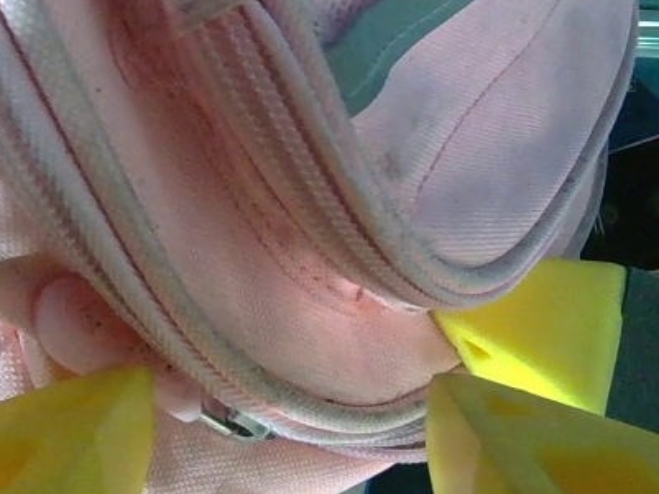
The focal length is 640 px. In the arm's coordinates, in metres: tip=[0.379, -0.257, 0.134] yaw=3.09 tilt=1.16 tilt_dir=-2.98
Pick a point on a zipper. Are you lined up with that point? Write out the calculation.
Zipper: pixel (319, 228)
Going straight down, the gripper lands at: (261, 397)
Error right in the picture ~ 0.011 m
Error up in the picture ~ 0.024 m
Picture right, in the arm's axes = (cos(yaw), sin(yaw)) = (cos(3.09), sin(3.09)) = (-0.999, 0.052)
Picture up, in the arm's axes = (-sin(yaw), cos(yaw)) = (-0.052, -0.999)
Move = error right * picture right + error up * picture up = 0.011 * (-0.999, 0.052) + 0.024 * (-0.052, -0.999) = (-0.012, -0.023) m
Target = tip + move = (0.379, -0.257) + (-0.012, -0.023) = (0.367, -0.280) m
Distance to move = sqrt((-0.012)**2 + (-0.023)**2) = 0.026 m
Lined up (within 0.02 m)? 0.026 >= 0.02, so no
